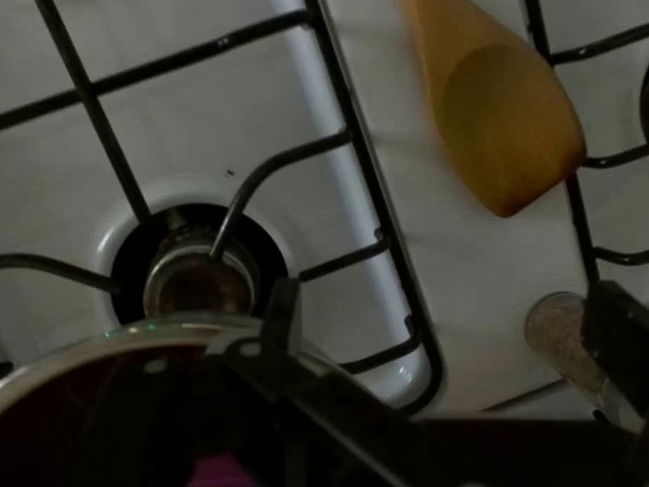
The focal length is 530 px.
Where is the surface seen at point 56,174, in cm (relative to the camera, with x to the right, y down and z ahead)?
(-14.3, -3.7, 28.6)

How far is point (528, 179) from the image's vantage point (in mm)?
277

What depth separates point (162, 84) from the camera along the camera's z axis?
280 millimetres

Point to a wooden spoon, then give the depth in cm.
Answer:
(502,123), 26.9 cm

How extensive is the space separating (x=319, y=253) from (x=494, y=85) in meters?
0.133

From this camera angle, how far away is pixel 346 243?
31.0 cm

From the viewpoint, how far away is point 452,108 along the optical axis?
264 mm

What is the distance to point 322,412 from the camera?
8.7cm

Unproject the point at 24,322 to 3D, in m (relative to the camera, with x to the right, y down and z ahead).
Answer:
(-0.167, 0.044, 0.299)

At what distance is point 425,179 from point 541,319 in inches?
4.09

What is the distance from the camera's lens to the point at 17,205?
0.287m

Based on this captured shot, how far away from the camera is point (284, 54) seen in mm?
277

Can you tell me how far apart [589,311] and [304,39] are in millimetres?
194

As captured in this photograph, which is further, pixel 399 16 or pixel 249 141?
pixel 249 141

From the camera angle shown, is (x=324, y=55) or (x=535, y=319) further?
(x=535, y=319)

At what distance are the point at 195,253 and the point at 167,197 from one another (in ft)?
0.119

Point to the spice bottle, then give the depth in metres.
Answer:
(556, 338), 0.278 metres

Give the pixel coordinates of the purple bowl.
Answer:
[222,476]

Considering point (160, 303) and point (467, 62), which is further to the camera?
point (160, 303)

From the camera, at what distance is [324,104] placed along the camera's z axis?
282 mm
